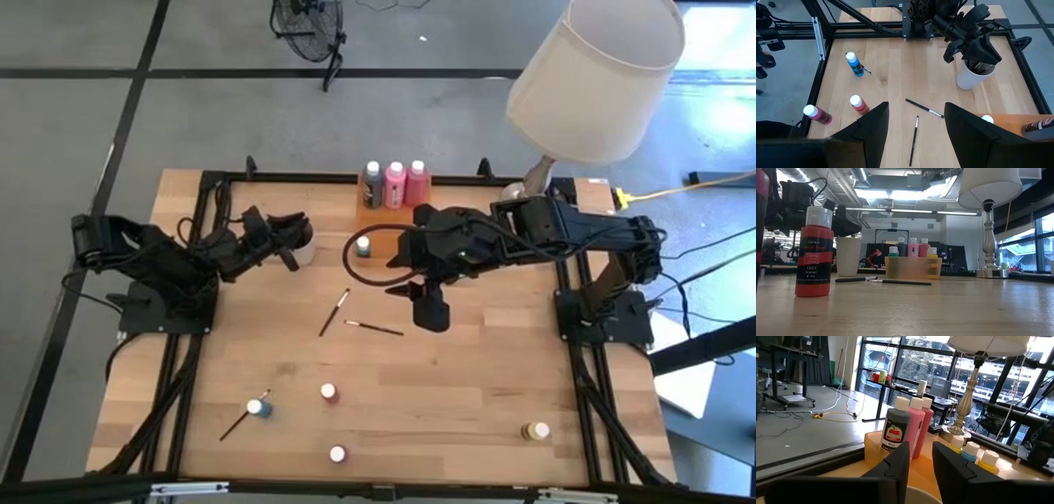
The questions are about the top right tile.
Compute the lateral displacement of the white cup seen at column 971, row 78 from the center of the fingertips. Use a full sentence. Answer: To line the gripper up with the white cup seen at column 971, row 78, it needs to move 177 mm to the right.
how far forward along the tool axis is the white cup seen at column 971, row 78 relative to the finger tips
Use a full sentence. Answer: The forward distance from the fingertips along the tool axis to the white cup seen at column 971, row 78 is 304 mm.
